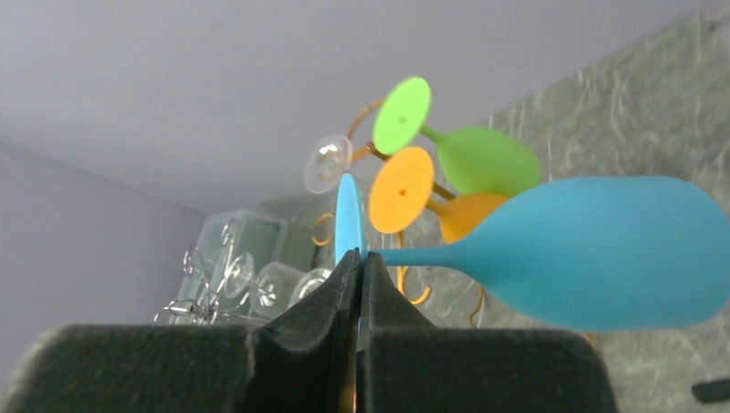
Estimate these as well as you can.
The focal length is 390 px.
1. What is the distance between the spot at pixel (326, 35) and the spot at pixel (469, 161), measured point to point?
[a] 655mm
[b] 357mm
[b]
2. what is distance of the spot at pixel (571, 264) to the camera
[a] 279mm
[b] 164mm
[b]
3. Is the distance from the camera to the spot at pixel (677, 244) greater than the distance to the spot at pixel (260, 211)?
[a] Yes
[b] No
[b]
4. the depth at the spot at pixel (588, 307)?
[a] 499mm
[b] 168mm
[c] 290mm
[d] 860mm
[b]
5. How far away does the spot at pixel (70, 200) sit from the point where this was shot?
[a] 401mm
[b] 905mm
[c] 1359mm
[d] 603mm
[b]
6. Are the camera and the spot at pixel (469, 161) separated by more than 700mm?
[a] No
[b] Yes
[a]
7. Estimate the distance that separates the spot at pixel (70, 200) and the spot at pixel (571, 264).
[a] 2052mm
[b] 1059mm
[c] 3976mm
[b]
8. Estimate the camera's range to the spot at pixel (326, 35).
[a] 1998mm
[b] 612mm
[c] 1106mm
[d] 339mm
[b]
